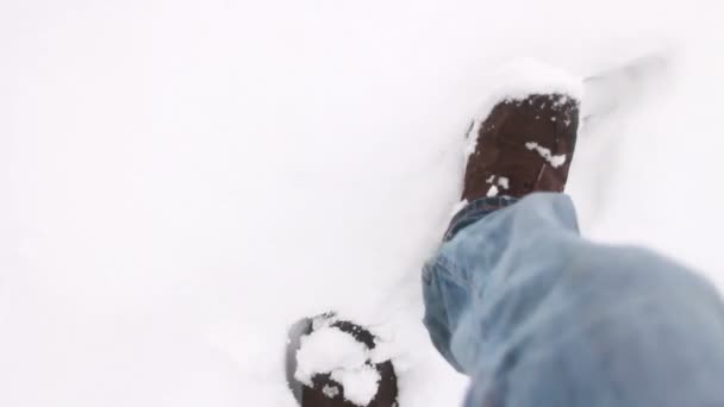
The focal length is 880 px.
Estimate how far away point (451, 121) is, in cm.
89.6
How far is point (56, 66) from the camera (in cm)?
85.3
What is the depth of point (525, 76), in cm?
89.3
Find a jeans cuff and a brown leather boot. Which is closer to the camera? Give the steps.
Jeans cuff: at (475, 213), depth ≈ 82.6 cm
Brown leather boot: at (522, 146), depth ≈ 91.7 cm
Comparison: 82.6 < 91.7
Answer: jeans cuff
